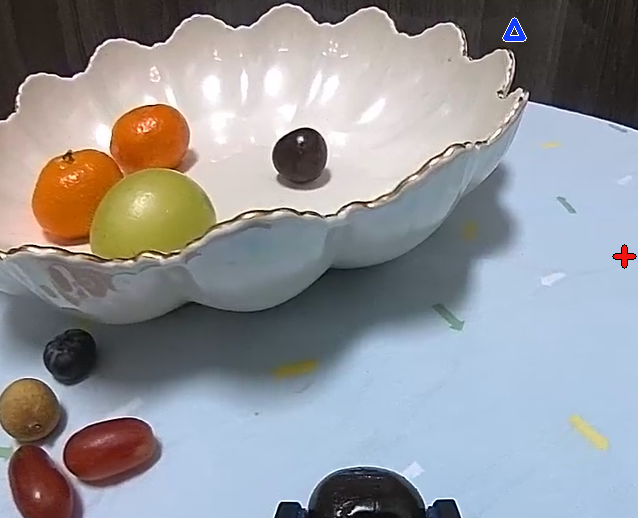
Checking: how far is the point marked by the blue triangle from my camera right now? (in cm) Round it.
46
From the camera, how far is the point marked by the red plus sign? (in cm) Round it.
21
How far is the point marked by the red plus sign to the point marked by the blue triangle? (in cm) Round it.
34
